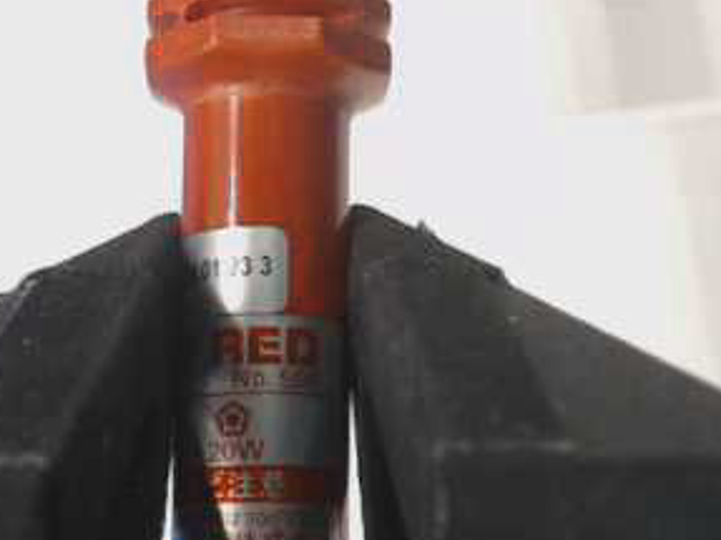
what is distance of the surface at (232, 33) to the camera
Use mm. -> 149mm
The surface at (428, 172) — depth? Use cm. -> 25.1cm
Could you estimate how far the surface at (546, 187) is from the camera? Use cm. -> 25.0cm
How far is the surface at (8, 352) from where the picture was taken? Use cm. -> 10.6cm
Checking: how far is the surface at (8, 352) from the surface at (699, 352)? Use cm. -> 15.8cm
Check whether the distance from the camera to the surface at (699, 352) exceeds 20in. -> No
